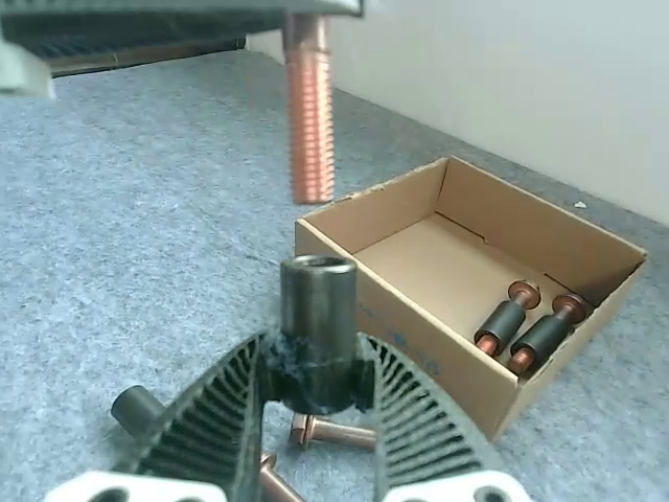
**Camera distance of the spot at (30,295) in cm?**
28.3cm.

**Quick one: depth of the spot at (226,167) in cm?**
42.8cm.

**distance from camera to the spot at (376,82) in cm?**
57.8cm.

